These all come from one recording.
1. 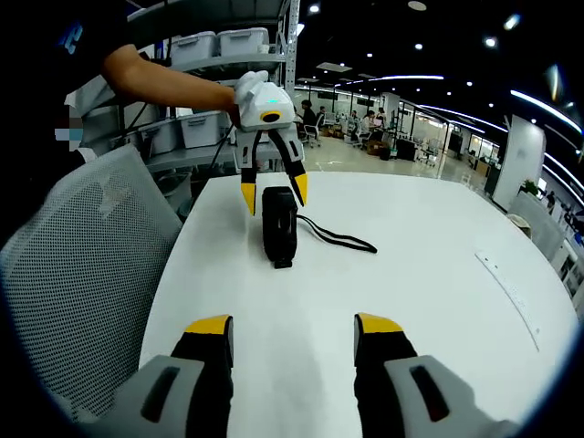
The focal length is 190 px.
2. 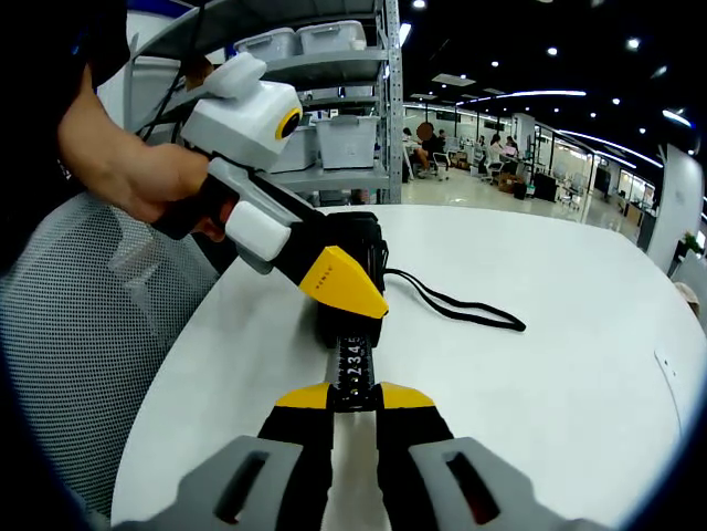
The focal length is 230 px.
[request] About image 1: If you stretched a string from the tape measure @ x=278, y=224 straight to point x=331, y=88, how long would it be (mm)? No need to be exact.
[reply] around 6794mm
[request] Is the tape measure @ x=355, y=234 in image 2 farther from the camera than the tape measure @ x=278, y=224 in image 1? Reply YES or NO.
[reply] NO
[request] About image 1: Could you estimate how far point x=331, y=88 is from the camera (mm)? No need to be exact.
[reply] around 5121mm
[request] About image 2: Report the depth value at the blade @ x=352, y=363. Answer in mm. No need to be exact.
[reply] around 128mm
